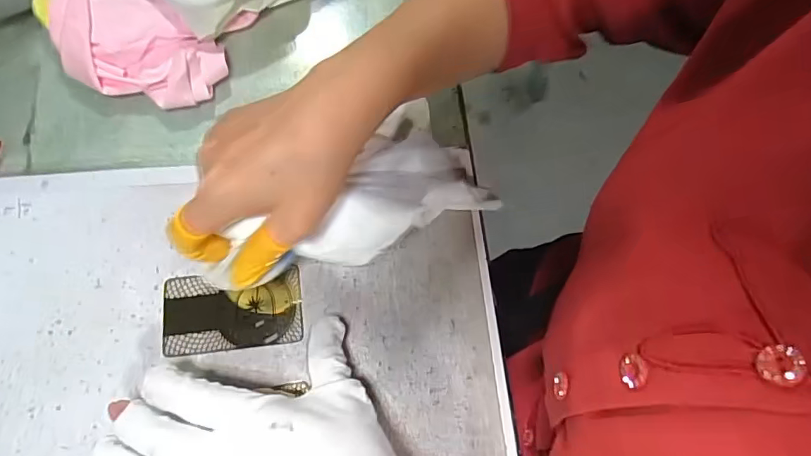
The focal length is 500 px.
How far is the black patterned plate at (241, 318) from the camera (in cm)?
31.0
